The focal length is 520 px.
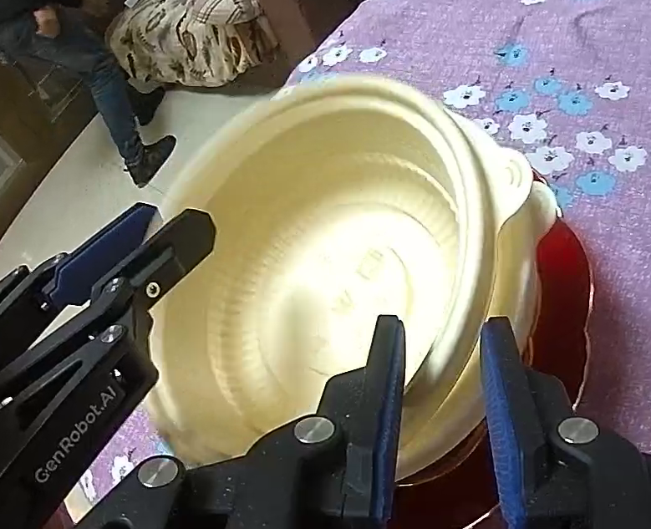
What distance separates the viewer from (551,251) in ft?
0.620

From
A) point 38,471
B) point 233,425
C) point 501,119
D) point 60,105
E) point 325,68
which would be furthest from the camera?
point 60,105

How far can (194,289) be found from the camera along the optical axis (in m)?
0.210

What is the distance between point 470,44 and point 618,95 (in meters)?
0.124

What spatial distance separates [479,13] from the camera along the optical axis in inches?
13.98

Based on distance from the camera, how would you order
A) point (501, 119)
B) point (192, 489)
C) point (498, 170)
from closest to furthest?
point (192, 489) → point (498, 170) → point (501, 119)

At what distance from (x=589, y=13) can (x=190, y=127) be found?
2006 mm

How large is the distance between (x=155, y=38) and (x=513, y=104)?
2.127 m

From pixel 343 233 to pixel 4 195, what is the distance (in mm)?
3104

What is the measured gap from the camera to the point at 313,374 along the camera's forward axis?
19.3cm

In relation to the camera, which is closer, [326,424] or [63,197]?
[326,424]

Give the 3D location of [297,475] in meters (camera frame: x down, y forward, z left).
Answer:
(0.033, 0.077, 0.006)

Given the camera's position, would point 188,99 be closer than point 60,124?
Yes

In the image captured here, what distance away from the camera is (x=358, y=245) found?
0.200m

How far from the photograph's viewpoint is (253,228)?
8.55 inches

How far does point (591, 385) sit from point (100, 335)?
0.188 m

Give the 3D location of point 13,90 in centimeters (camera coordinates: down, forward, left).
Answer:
(-88.8, 244.1, 184.9)

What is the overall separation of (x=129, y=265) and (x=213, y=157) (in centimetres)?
6.3

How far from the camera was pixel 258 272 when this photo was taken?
0.217 metres

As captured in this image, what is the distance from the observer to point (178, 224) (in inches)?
7.10

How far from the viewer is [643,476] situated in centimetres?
6.3

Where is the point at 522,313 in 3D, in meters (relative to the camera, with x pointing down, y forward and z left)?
(0.015, 0.137, -0.055)
